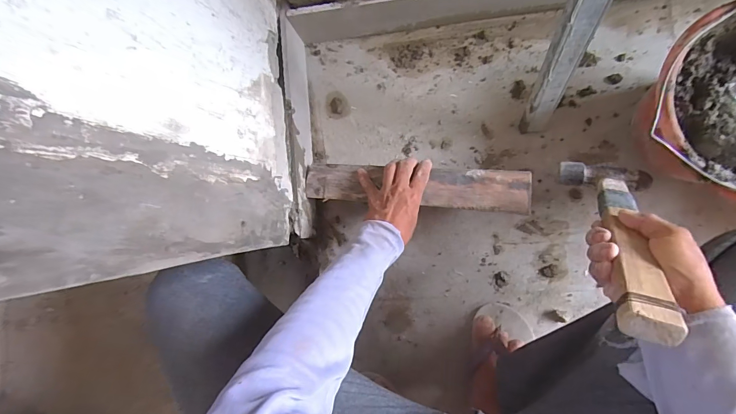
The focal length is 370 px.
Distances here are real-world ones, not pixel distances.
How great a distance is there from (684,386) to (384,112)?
52.0 cm

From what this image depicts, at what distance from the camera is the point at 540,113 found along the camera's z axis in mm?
538

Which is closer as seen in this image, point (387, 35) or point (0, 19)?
point (0, 19)

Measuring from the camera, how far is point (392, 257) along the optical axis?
481 mm

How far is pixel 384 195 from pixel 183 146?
0.281 meters

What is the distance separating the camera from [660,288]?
305 millimetres

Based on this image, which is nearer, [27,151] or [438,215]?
[27,151]

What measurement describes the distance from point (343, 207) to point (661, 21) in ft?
1.911

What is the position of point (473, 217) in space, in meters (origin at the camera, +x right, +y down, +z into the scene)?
(0.175, 0.017, 0.614)

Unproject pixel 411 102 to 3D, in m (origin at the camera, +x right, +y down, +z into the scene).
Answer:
(0.076, -0.181, 0.640)

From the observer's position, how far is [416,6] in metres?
0.605

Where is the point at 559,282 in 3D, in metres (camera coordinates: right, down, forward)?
(0.307, 0.120, 0.592)

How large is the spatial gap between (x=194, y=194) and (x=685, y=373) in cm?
43.1

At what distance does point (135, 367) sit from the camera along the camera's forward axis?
74.3cm

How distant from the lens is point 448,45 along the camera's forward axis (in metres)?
0.632

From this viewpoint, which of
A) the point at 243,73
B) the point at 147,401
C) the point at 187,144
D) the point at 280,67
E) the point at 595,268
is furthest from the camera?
the point at 147,401

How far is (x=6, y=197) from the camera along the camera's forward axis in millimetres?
173

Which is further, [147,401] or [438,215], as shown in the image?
[147,401]

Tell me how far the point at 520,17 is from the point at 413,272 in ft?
1.516

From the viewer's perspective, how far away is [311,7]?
569 millimetres

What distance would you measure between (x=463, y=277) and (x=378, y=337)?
0.178 metres

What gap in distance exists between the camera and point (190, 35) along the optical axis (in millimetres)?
331

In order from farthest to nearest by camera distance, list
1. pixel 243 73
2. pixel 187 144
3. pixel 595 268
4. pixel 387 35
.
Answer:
pixel 387 35 > pixel 243 73 > pixel 595 268 > pixel 187 144
